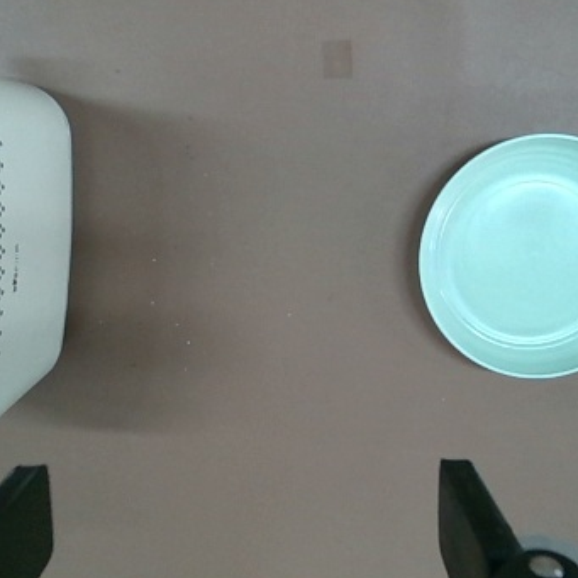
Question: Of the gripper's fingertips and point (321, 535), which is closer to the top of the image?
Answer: The gripper's fingertips are nearer the top of the image than point (321, 535).

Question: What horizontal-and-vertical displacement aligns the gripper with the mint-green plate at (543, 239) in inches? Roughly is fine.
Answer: The offset is 9 inches to the right and 1 inch up.

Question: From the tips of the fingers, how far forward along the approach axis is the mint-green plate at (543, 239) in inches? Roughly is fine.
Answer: Around 15 inches to go.

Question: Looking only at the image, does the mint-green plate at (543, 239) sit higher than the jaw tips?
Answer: Yes.

